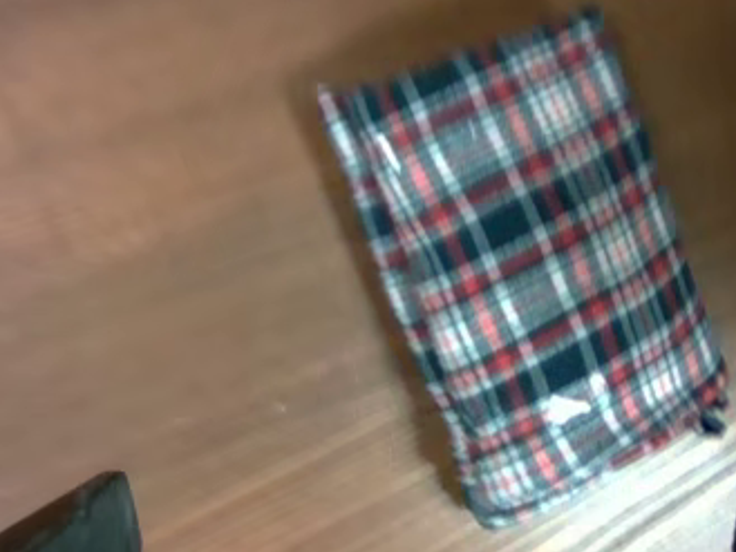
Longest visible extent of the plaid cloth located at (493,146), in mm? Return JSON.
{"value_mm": 215}

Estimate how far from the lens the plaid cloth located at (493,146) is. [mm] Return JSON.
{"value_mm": 326}

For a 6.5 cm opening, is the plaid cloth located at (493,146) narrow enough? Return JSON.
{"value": false}

